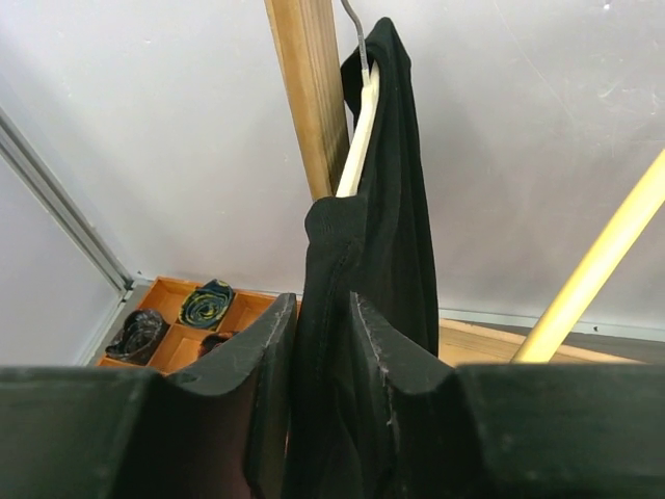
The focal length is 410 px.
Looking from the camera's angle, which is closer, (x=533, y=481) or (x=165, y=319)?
(x=533, y=481)

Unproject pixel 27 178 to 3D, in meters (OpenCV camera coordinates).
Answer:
(-0.467, -0.118, 0.629)

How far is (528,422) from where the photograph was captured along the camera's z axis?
0.03m

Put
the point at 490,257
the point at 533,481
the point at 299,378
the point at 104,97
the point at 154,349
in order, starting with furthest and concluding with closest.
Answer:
the point at 154,349 > the point at 490,257 > the point at 104,97 > the point at 299,378 > the point at 533,481

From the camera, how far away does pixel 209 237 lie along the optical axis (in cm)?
69.5

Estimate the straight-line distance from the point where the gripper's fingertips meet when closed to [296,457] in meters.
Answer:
0.05

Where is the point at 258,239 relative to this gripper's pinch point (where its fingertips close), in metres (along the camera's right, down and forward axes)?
(-0.111, -0.042, 0.522)

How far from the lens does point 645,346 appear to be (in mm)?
615

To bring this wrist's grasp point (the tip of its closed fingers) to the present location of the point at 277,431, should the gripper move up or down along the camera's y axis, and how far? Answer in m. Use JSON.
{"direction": "down", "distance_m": 0.023}

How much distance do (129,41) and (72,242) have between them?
0.42 meters

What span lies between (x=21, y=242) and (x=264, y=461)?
0.73m

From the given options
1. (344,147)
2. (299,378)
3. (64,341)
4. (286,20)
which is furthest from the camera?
(64,341)

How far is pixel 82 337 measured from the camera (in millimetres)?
764

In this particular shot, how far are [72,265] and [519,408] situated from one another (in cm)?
84.7

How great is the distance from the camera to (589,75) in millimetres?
389

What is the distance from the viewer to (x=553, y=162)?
465 millimetres

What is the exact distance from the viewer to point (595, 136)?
1.415 feet

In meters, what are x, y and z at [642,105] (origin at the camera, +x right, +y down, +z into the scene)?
(0.312, -0.147, 0.398)

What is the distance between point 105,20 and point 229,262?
15.93 inches

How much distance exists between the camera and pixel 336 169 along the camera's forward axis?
0.28m

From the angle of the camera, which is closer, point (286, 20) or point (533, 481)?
point (533, 481)

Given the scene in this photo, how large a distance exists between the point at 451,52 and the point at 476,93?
2.02 inches

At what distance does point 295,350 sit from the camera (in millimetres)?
121

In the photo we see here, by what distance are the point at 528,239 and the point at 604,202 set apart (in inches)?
3.96

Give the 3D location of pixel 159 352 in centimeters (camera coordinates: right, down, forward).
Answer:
(-27.3, 16.1, 66.1)

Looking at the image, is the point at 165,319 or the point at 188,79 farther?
the point at 165,319

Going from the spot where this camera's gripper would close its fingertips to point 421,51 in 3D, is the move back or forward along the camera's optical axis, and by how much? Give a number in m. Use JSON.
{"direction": "forward", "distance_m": 0.257}
